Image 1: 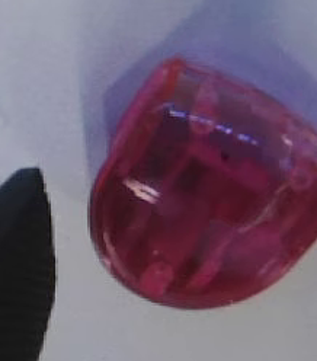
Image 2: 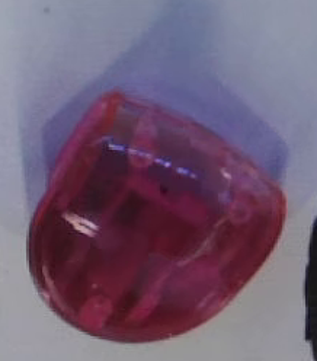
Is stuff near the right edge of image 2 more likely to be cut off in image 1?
yes
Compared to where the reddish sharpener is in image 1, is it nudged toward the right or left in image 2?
left
